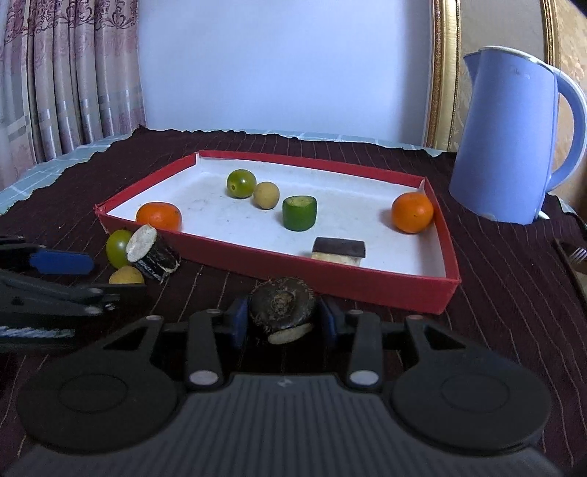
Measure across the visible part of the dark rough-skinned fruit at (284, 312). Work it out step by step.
Actual size ≈ 3.2 cm
Edge pixels: (275, 279), (292, 341)
Size in pixels = √((292 − 275)² + (341 − 279)²) = 64 px
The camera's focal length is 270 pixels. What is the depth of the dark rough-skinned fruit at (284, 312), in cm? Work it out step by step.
Depth = focal length × actual size / size in pixels = 270 × 3.2 / 64 = 13.5 cm
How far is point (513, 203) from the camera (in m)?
0.26
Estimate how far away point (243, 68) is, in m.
0.84
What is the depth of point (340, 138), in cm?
59.8
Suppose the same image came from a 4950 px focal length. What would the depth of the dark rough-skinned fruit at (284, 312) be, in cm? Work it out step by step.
Depth = focal length × actual size / size in pixels = 4950 × 3.2 / 64 = 247.5 cm
